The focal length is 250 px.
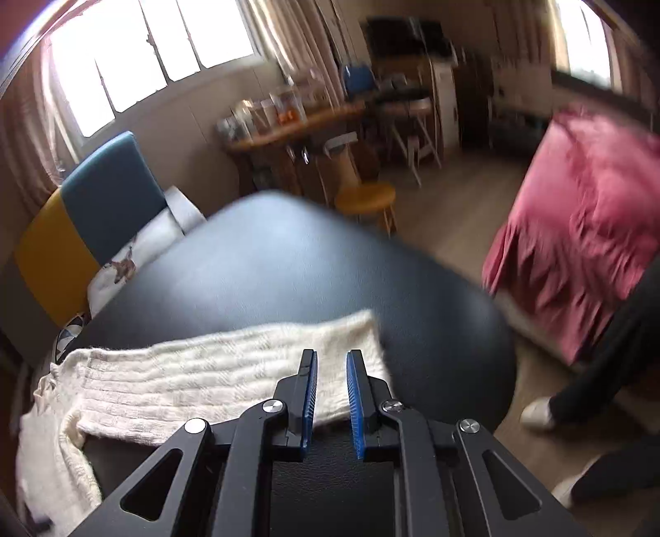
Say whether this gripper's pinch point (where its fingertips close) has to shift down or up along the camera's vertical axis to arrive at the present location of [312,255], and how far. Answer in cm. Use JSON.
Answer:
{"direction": "up", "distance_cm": 7.6}

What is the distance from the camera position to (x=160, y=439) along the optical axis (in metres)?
0.174

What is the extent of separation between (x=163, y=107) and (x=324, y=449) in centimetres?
143.4

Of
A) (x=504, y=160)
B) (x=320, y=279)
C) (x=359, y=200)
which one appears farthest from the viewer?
(x=504, y=160)

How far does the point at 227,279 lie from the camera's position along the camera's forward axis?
0.320 metres

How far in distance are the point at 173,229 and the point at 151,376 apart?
628 mm

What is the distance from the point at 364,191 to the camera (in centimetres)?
100.8

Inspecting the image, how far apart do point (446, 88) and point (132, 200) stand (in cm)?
194.2

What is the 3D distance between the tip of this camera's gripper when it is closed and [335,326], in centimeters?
9.4

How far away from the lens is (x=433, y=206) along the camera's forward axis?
3.926 ft

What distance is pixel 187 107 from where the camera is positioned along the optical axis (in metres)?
0.883

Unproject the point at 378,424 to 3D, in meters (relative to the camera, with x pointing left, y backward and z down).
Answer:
(-0.016, -0.077, 0.046)

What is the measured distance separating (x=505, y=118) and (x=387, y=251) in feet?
6.975

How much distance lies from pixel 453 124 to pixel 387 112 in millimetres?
752

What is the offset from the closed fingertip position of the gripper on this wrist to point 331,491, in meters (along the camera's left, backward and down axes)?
(0.000, -0.007, 0.103)

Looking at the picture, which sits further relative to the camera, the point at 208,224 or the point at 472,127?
the point at 472,127

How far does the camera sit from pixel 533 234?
371 mm

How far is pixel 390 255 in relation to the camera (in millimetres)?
276

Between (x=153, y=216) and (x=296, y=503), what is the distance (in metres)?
1.043

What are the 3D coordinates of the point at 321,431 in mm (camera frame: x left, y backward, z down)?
(7, -170, 105)

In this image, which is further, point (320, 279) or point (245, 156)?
point (245, 156)

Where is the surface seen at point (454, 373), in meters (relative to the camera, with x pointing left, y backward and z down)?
(-0.096, -0.175, 0.065)

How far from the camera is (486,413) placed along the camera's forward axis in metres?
0.146

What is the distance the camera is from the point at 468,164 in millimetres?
1443

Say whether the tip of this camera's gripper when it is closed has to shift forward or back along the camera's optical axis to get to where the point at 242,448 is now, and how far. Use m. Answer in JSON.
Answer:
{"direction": "back", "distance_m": 0.070}

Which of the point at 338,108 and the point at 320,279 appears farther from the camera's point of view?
the point at 338,108

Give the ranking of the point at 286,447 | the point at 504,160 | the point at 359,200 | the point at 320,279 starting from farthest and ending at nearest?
the point at 504,160
the point at 359,200
the point at 320,279
the point at 286,447
